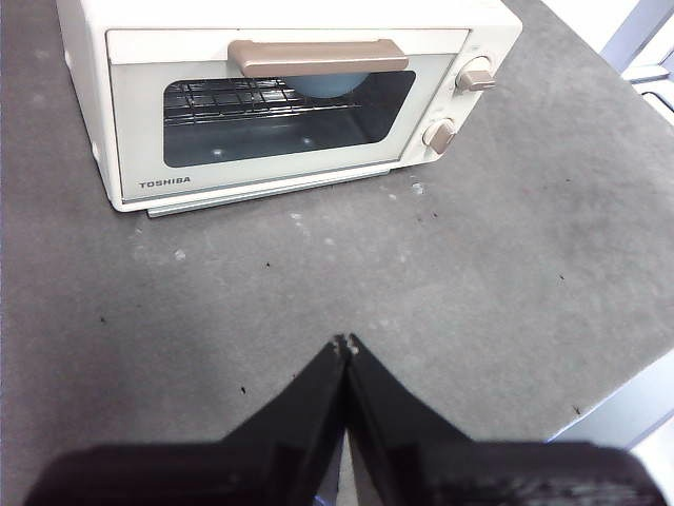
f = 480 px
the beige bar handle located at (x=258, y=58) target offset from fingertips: Left: 0.057 metres, up: 0.081 metres, forward: 0.234 metres.
